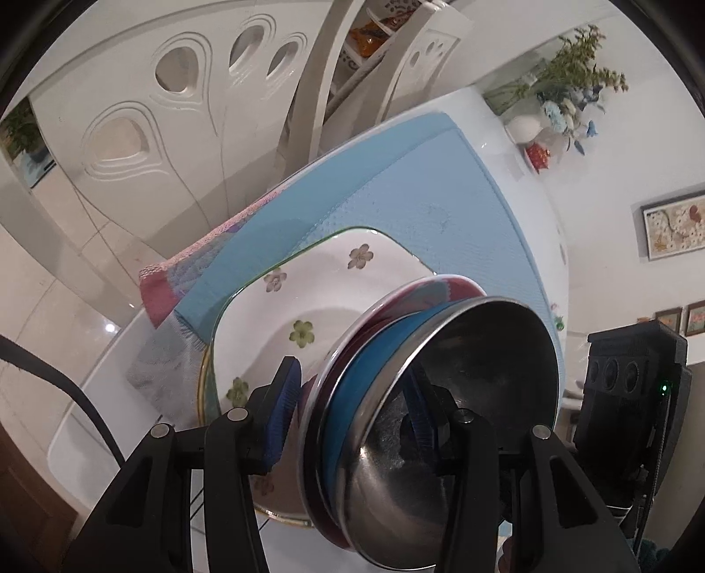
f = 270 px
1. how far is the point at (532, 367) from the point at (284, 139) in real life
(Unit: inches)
approx. 15.3 inches
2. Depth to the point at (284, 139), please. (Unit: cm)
approx. 33.5 centimetres
